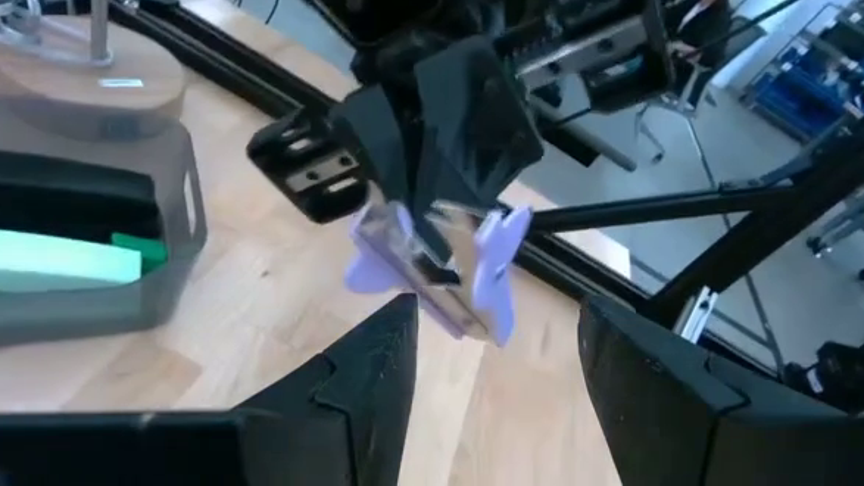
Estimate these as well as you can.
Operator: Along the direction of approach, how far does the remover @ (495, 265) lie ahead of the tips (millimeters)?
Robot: It's 16 mm.
